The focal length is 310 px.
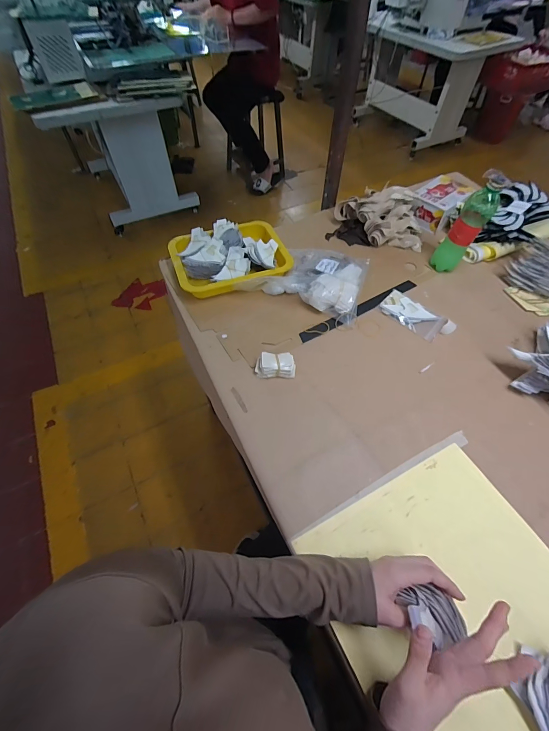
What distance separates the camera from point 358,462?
49.9cm

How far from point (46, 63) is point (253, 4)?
99.0cm

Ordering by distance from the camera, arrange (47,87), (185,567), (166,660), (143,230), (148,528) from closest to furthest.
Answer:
(166,660)
(185,567)
(148,528)
(47,87)
(143,230)

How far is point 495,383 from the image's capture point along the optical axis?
0.57m

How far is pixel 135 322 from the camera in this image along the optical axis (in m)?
1.43

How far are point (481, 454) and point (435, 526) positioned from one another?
0.15m

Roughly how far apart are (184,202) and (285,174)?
2.552 feet

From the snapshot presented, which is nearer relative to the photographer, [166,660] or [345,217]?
[166,660]

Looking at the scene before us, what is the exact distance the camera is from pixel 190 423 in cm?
125.2

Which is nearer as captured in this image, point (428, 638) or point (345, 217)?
point (428, 638)

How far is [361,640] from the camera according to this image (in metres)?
0.38

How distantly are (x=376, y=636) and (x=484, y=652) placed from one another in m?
0.12

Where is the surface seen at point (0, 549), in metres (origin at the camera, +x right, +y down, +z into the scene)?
(-1.048, 0.703, 1.192)

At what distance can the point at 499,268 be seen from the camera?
0.74m

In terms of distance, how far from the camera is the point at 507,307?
26.64 inches

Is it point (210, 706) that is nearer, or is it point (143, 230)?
point (210, 706)

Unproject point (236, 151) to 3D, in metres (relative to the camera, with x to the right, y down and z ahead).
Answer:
(-0.254, -1.411, 2.053)

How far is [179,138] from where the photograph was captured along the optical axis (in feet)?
7.19

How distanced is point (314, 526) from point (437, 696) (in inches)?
7.88

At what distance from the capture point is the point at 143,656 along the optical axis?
16.0 cm

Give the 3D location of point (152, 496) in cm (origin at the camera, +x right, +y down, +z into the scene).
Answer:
(-43.5, 46.5, 111.1)

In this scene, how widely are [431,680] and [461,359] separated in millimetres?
484

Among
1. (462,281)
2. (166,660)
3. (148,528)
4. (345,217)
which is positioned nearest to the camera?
(166,660)
